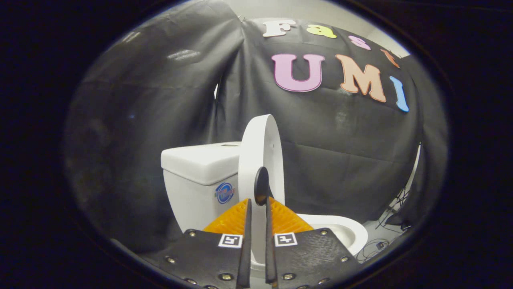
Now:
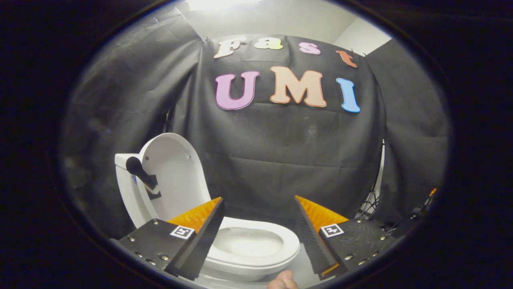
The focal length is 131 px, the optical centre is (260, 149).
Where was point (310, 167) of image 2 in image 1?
[370, 161]
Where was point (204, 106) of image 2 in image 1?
[260, 84]
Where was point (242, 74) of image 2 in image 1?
[304, 56]
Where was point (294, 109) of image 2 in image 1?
[360, 100]
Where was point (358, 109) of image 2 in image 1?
[407, 109]
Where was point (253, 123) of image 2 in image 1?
[322, 109]
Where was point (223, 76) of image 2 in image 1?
[282, 55]
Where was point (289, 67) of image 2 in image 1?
[351, 57]
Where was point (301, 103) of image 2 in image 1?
[366, 95]
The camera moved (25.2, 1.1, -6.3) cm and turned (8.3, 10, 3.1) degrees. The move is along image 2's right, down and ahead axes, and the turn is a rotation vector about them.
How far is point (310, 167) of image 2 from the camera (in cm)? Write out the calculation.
In image 1: (370, 161)
Lens distortion: too large to triangulate
Estimated depth ≈ 70.9 cm
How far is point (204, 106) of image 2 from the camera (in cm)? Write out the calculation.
In image 1: (260, 84)
Lens distortion: too large to triangulate
Estimated depth ≈ 81.1 cm
